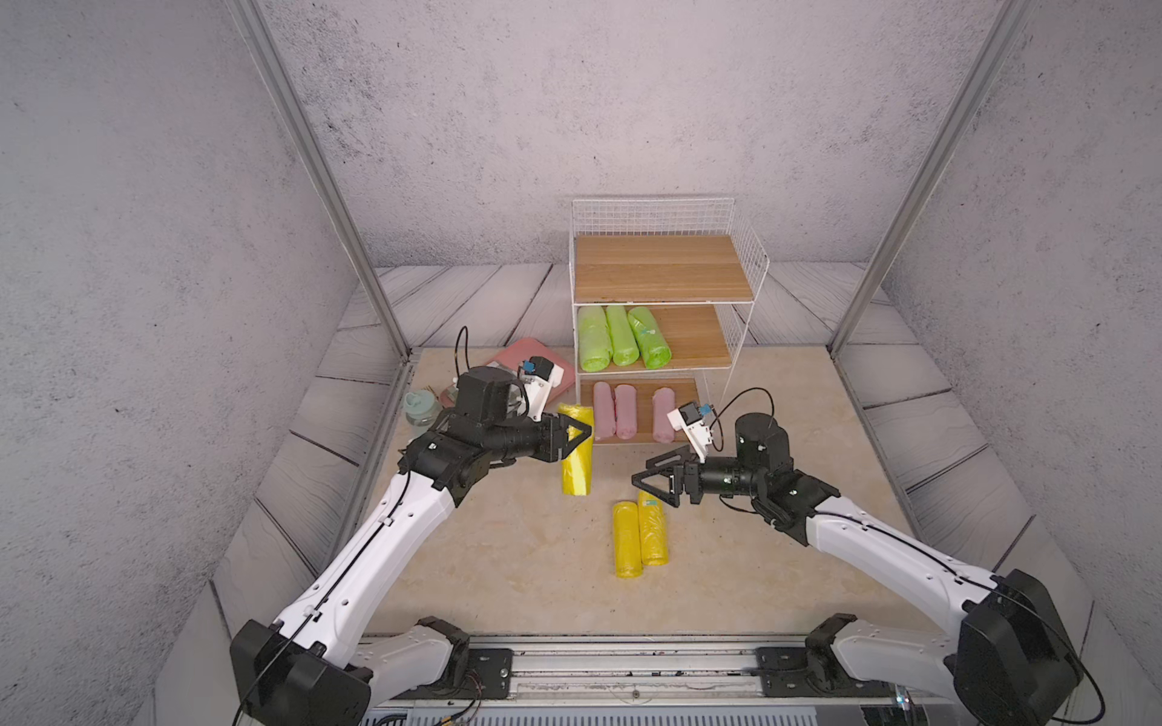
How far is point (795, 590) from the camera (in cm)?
83.9
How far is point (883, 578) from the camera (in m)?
0.504
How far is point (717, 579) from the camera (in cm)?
85.3
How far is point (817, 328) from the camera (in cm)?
123.7
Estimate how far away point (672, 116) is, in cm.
84.9
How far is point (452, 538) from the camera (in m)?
0.906
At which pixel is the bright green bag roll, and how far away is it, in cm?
(656, 354), 83.8 cm
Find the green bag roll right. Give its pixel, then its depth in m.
(625, 351), 0.839 m
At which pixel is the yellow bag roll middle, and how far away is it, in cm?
(627, 538), 85.6 cm
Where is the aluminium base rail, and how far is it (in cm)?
(690, 674), 75.8 cm
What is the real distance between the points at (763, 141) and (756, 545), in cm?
78.1
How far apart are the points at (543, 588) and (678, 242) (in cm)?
69.0
